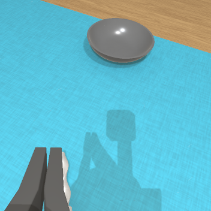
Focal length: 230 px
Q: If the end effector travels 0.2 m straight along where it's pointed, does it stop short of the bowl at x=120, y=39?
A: yes
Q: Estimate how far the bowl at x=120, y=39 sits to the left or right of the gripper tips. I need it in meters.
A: right 0.092 m
